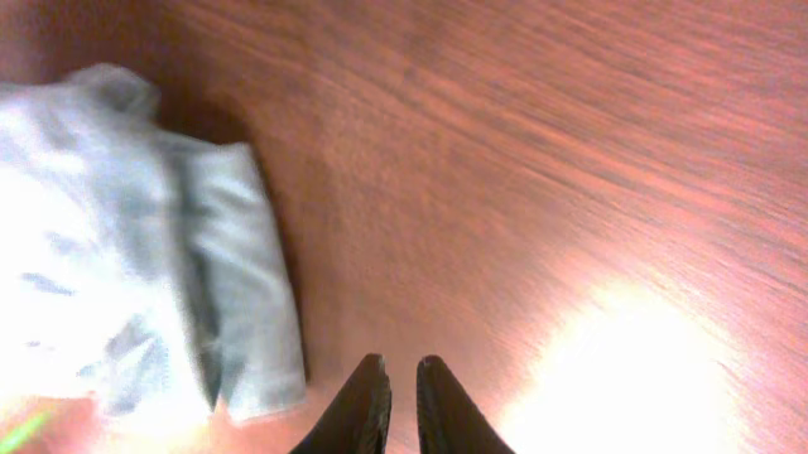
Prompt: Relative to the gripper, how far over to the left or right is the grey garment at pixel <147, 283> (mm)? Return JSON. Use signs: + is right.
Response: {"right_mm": -92}

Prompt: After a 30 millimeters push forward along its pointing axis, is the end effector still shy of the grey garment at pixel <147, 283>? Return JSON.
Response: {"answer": true}

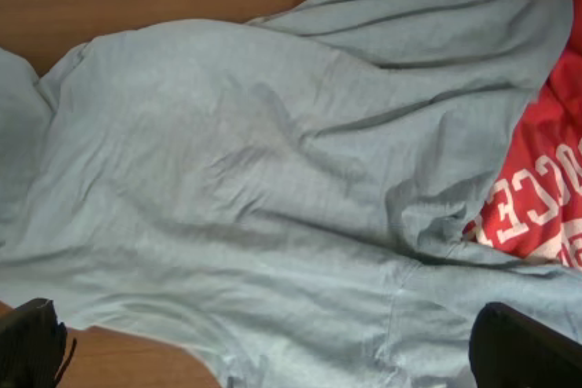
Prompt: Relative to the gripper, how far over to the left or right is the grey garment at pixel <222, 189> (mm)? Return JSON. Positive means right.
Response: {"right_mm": -45}

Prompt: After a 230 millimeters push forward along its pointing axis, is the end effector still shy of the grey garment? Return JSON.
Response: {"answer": true}

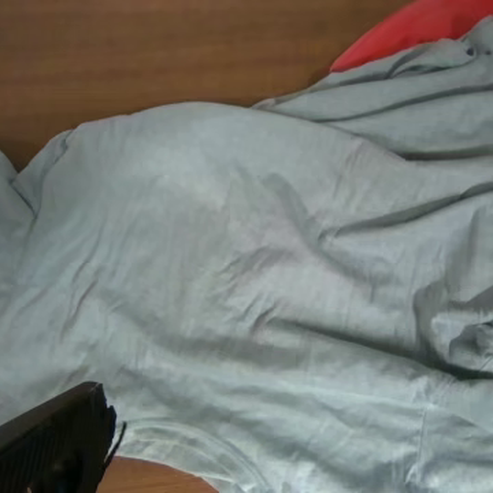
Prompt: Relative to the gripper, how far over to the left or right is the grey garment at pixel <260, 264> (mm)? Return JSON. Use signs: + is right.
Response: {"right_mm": -50}

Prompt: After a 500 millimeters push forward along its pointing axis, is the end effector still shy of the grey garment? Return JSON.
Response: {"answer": false}

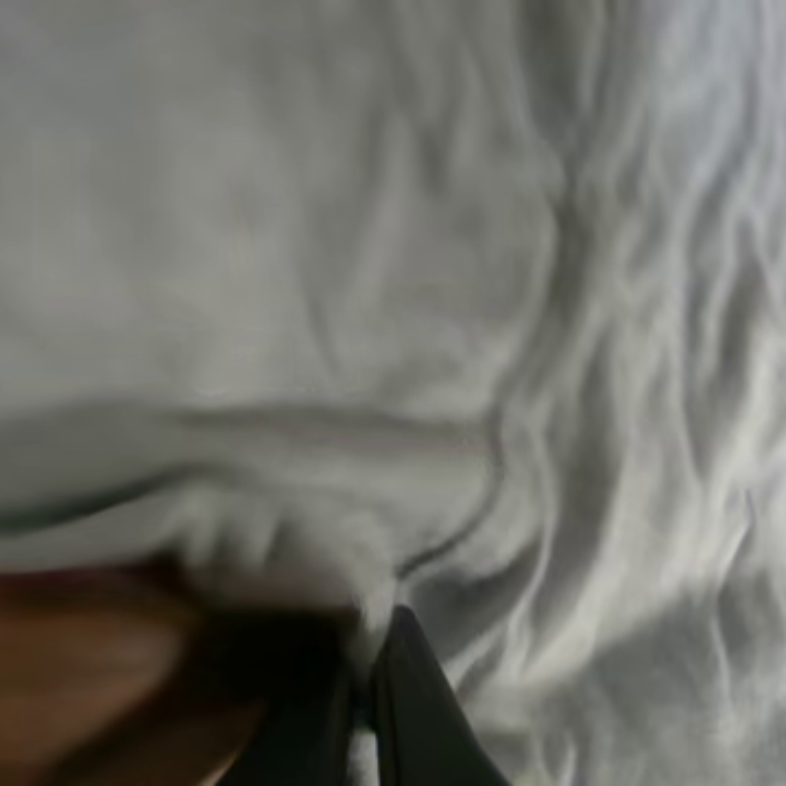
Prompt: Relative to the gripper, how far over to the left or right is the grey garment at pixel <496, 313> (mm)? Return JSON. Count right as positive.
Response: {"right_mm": 23}

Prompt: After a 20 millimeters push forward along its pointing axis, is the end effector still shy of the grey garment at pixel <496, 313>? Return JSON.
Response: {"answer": true}

